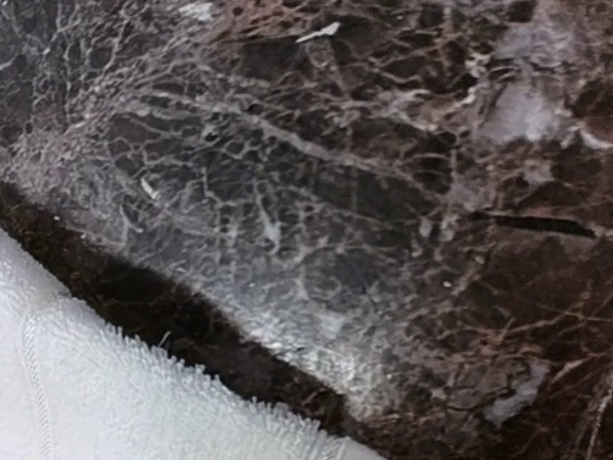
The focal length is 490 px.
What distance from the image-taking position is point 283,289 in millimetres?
96

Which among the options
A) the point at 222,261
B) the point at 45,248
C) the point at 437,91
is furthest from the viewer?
the point at 45,248

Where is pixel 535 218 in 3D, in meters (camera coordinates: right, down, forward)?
(0.038, -0.002, 0.076)

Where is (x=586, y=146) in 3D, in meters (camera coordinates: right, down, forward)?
(0.046, -0.014, 0.072)

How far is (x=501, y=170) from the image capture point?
3.07 inches

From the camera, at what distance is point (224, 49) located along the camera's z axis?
0.314ft

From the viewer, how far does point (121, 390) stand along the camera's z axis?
0.11m

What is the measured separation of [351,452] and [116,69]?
3.95 inches

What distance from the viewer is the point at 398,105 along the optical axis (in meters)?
0.08

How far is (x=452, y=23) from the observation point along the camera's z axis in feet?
0.26

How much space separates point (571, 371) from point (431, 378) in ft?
0.09

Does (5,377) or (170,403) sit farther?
(5,377)

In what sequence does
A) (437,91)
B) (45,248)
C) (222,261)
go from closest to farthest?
(437,91) → (222,261) → (45,248)

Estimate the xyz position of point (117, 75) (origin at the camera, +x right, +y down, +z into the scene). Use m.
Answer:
(-0.045, -0.037, 0.108)

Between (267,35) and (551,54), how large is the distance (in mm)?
53

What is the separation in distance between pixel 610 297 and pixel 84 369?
4.82 inches

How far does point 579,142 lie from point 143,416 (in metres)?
0.11

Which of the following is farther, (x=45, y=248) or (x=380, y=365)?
(x=45, y=248)

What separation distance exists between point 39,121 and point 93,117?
0.074ft

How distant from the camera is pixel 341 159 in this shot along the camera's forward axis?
8.9 centimetres

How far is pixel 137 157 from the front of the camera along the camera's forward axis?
0.11 meters

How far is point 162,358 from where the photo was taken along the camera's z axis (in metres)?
0.11

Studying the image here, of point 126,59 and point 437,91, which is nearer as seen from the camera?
point 437,91
